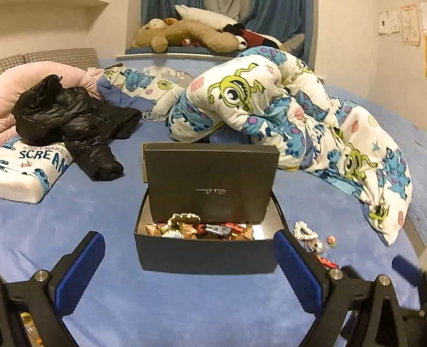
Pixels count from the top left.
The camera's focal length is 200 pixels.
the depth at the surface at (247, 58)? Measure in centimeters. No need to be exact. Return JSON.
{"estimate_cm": 77}
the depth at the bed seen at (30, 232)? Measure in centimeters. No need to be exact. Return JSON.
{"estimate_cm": 38}
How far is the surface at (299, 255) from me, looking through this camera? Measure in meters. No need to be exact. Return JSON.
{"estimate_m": 0.09}
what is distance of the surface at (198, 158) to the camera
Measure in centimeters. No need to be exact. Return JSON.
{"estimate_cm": 44}
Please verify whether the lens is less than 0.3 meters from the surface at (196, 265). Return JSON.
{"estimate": false}
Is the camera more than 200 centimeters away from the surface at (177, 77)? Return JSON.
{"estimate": false}
